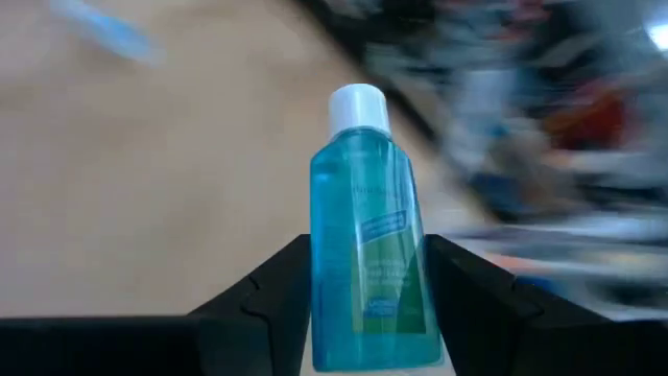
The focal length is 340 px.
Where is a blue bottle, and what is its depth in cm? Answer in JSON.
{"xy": [359, 298], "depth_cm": 8.8}
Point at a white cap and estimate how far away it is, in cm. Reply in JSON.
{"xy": [359, 111], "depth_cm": 11.6}
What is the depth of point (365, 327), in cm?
8.6
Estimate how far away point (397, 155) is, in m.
0.108
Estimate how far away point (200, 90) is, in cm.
25.2
